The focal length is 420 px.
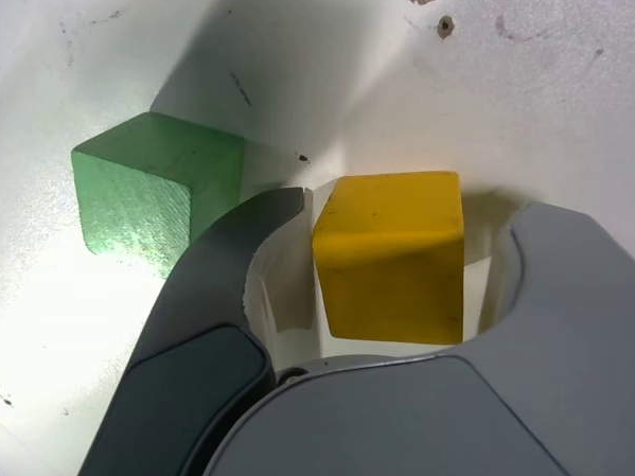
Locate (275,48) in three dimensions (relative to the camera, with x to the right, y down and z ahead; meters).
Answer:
(-0.013, -0.059, 0.128)

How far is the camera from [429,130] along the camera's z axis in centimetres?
12.9

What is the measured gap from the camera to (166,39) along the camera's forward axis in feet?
0.44

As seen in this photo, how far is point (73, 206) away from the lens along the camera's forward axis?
18.7cm

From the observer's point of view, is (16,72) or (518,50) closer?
(518,50)

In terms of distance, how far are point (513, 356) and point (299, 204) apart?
6.3 cm

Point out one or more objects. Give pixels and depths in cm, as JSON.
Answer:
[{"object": "green cube", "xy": [153, 195], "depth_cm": 12.1}, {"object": "yellow cube", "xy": [391, 253], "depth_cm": 10.6}]

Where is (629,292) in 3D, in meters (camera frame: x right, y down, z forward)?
(0.052, 0.009, 0.070)

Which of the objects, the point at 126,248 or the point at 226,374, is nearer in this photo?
the point at 226,374

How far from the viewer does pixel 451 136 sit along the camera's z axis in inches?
5.07

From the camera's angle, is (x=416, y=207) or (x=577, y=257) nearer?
(x=577, y=257)

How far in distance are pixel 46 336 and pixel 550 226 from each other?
0.28 m

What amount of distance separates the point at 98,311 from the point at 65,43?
14.0 centimetres

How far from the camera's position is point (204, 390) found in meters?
0.06

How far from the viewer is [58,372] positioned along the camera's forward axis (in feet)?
0.90

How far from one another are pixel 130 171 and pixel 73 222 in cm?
9.7

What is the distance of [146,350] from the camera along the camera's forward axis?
7.2cm

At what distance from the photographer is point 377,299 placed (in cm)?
11.4
